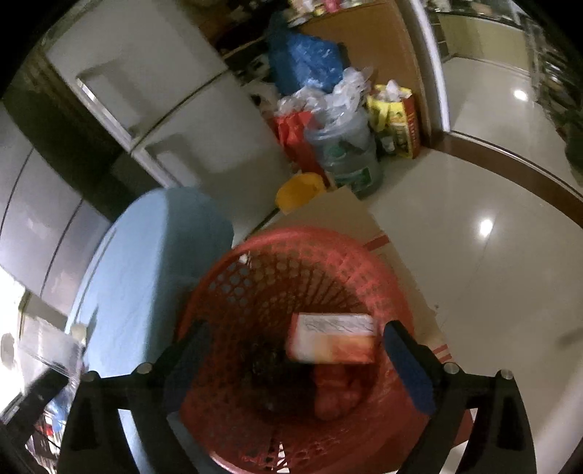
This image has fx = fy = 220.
What's nearer the camera in this picture, the red basket at (255, 255) or the yellow bucket at (300, 189)?

The red basket.

Report the point-to-point distance between the red basket at (255, 255) and point (114, 245). No need to be exact.

436 mm.

What's the spatial distance between the yellow bucket at (300, 189) and point (131, 257)? No need to be exact.

680 mm.

How far is point (420, 95) from me, looking through this camera? No need to be exact.

692 mm.

Identify whichever of point (114, 245) and point (328, 412) lies farther from the camera.

Point (114, 245).

